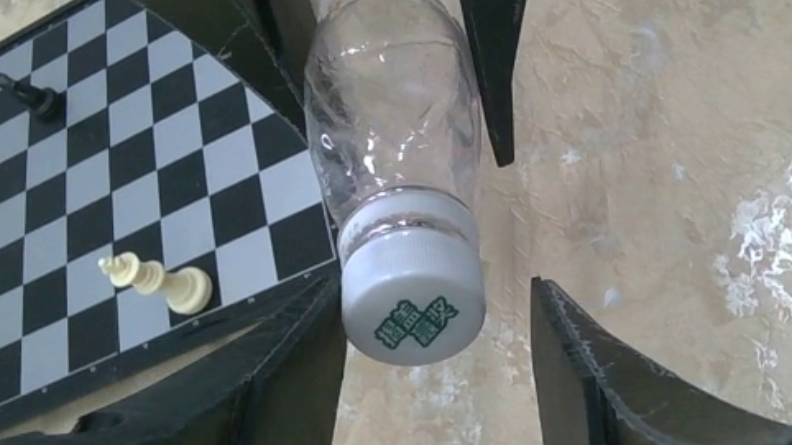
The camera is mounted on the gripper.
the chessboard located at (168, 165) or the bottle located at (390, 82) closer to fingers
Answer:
bottle
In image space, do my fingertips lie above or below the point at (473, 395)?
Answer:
above
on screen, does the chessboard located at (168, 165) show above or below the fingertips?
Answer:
above
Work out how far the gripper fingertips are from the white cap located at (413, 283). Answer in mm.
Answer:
26
